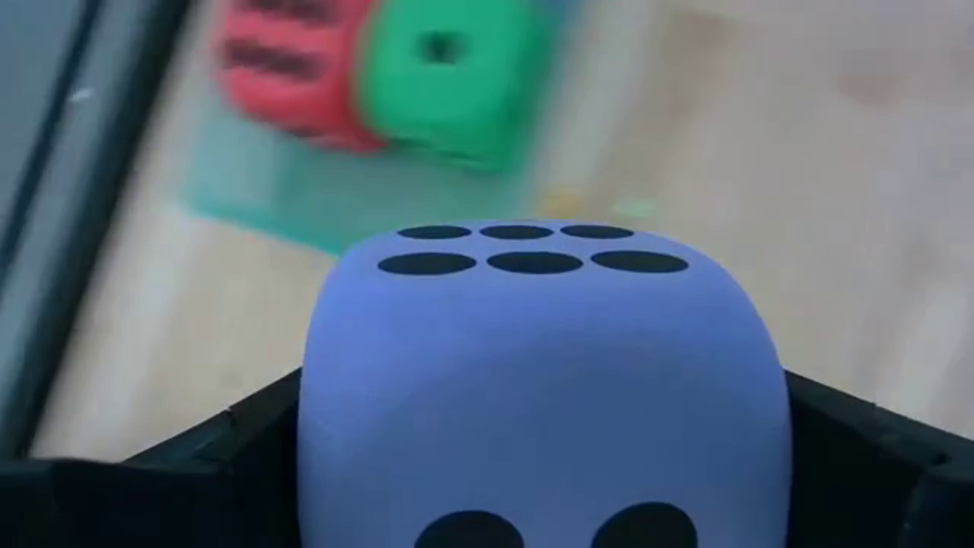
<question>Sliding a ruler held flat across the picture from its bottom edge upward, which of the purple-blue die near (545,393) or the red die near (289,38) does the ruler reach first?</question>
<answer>the purple-blue die</answer>
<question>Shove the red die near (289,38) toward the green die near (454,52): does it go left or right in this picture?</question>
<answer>right</answer>
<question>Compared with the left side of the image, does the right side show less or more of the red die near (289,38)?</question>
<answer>less</answer>
